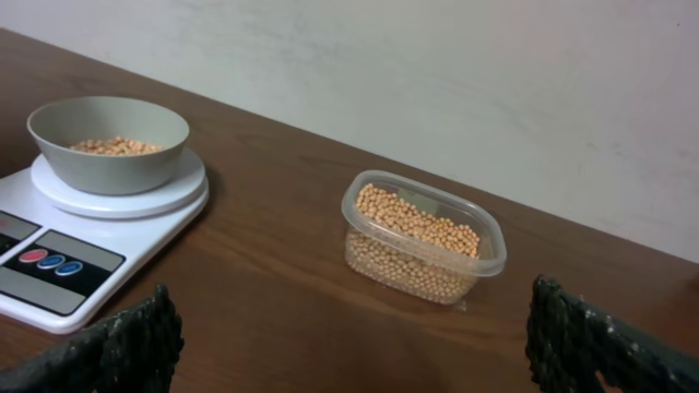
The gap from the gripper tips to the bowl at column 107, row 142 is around 35.4 centimeters.
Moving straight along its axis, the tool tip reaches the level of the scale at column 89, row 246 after 15.5 centimeters.
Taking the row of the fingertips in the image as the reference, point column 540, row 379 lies below it.
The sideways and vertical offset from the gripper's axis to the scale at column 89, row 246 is 19.8 centimeters to the left and 7.6 centimeters down.
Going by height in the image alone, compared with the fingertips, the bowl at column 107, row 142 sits higher.
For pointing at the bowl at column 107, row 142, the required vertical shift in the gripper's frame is down.
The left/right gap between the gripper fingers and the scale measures 19.8 centimeters to the left.
